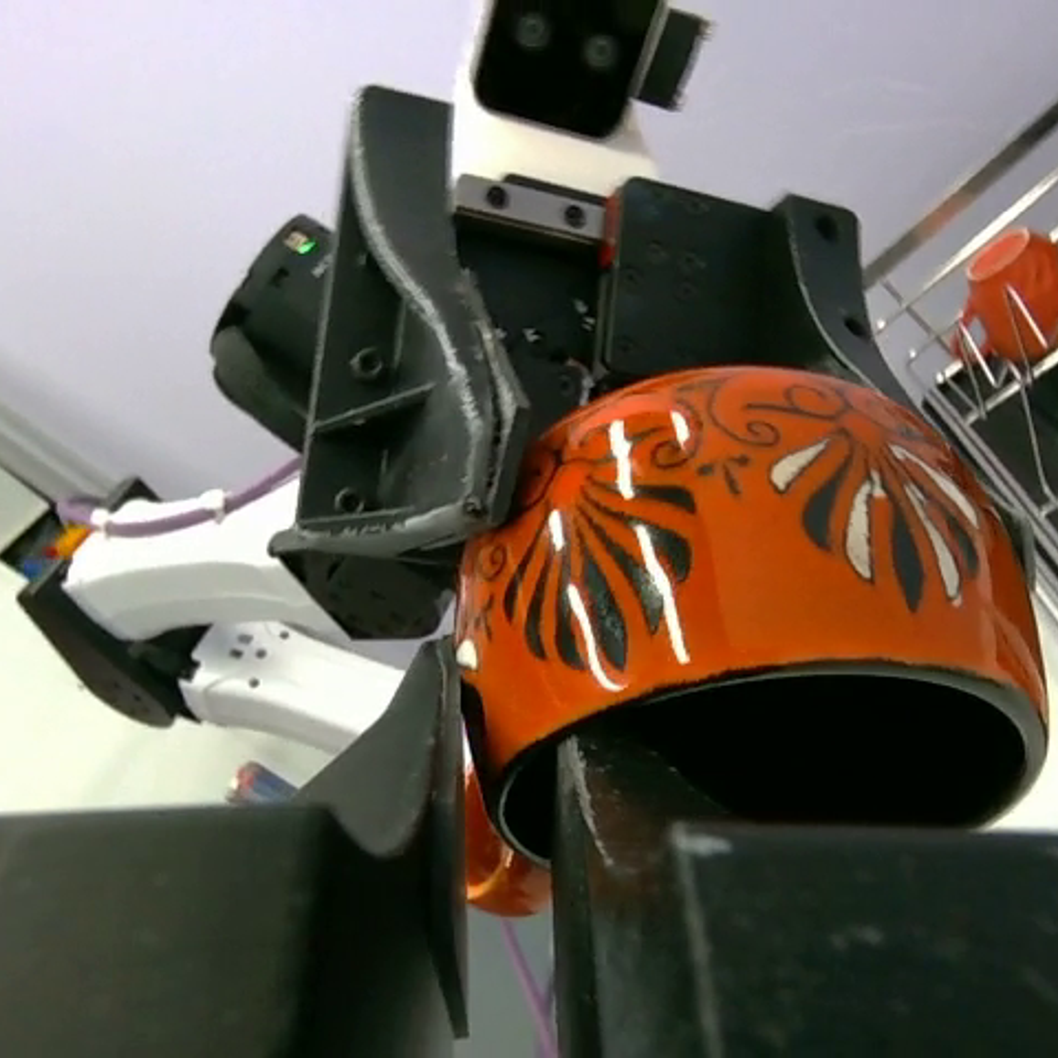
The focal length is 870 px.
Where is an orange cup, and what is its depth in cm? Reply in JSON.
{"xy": [1032, 287], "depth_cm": 47.4}
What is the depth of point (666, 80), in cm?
21.2
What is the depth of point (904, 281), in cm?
55.1
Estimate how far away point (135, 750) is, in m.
2.04
